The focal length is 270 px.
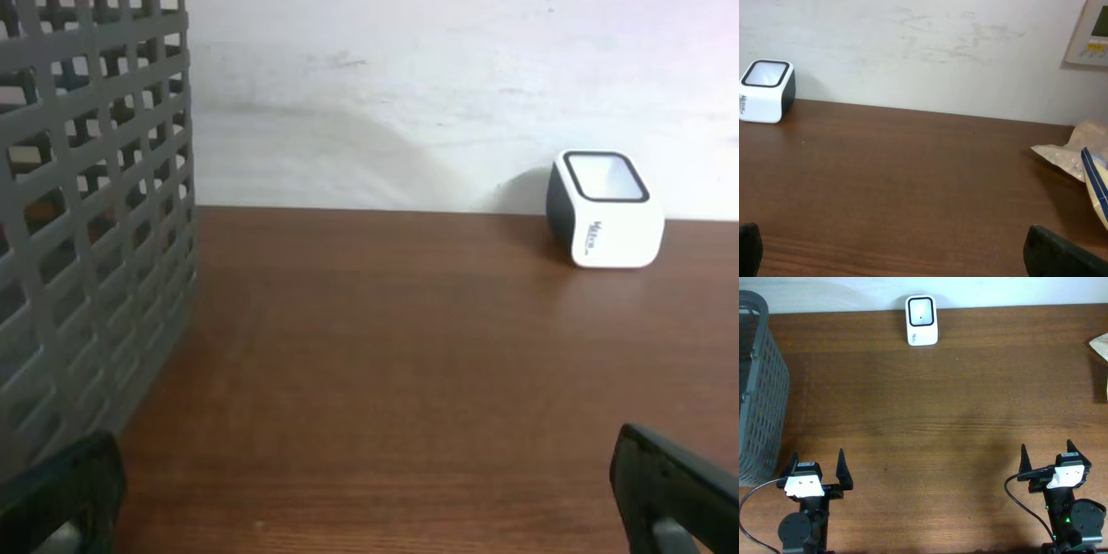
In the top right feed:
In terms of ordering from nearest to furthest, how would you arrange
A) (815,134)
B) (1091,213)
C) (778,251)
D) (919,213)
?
(778,251), (919,213), (1091,213), (815,134)

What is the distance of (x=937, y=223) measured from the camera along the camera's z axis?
1.103ft

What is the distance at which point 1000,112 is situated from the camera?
0.648 m

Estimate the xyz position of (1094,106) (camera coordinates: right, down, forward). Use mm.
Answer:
(376, -70, 648)

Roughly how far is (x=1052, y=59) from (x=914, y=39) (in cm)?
28.8

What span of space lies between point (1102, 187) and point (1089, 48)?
0.339 metres

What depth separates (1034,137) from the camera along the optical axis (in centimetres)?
58.2

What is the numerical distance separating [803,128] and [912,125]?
0.707 ft

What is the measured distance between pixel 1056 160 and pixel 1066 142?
0.457ft

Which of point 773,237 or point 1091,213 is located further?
point 1091,213

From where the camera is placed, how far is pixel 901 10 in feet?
1.773

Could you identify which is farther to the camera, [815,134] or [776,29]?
[776,29]

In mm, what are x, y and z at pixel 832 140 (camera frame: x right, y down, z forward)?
(-161, 4, 465)

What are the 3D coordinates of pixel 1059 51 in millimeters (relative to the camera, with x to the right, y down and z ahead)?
(275, -177, 587)

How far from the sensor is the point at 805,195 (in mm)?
339

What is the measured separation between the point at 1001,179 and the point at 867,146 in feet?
0.740

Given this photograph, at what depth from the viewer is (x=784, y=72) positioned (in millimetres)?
512

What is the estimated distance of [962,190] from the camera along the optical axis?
0.399 m

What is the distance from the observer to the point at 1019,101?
2.094 ft

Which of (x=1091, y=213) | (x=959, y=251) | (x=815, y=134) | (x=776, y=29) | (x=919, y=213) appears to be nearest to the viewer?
(x=959, y=251)

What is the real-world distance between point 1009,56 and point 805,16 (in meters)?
0.430

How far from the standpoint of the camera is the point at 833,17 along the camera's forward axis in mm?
536

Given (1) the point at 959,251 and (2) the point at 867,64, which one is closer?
(1) the point at 959,251
